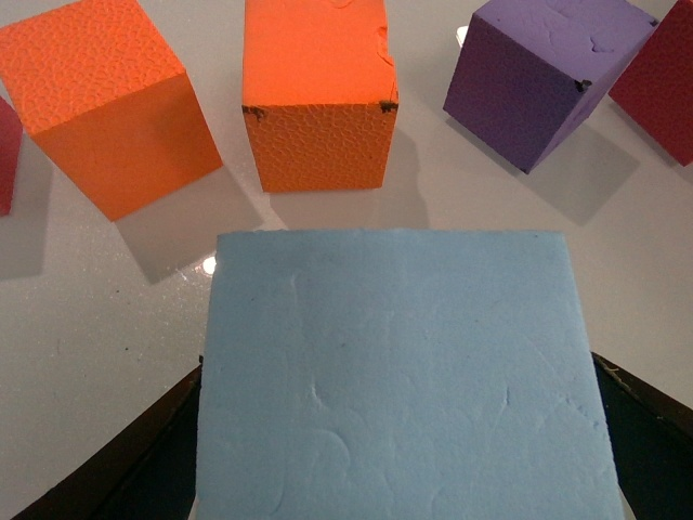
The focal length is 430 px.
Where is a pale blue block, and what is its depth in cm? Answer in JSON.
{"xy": [401, 379], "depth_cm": 6.6}
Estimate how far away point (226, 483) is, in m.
0.060
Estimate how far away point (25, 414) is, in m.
0.169
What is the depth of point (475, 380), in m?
0.066
